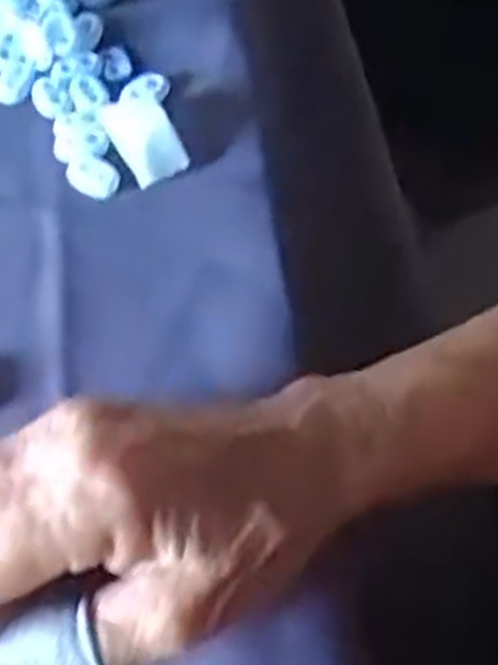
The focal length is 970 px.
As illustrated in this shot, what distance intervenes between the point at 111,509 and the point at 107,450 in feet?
0.051

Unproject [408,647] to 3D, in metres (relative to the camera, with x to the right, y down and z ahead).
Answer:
(0.061, 0.120, 0.403)

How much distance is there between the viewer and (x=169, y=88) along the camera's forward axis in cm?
40.5

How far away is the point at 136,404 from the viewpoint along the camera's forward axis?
273 millimetres

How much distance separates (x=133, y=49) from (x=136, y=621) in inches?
10.30

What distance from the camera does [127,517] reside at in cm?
24.3

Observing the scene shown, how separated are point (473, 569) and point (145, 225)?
18.6cm

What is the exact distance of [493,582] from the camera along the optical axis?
15.90 inches

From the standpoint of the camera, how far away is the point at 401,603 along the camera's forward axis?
402mm

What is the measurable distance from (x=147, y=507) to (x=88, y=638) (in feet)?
0.128

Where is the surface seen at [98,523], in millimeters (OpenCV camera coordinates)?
(-37, 46, 243)

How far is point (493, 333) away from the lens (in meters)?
0.321

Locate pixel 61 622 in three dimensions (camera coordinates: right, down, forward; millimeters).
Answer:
(-49, 74, 257)

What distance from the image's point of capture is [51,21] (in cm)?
41.0

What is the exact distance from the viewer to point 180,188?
0.378 meters

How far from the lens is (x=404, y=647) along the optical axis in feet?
1.320
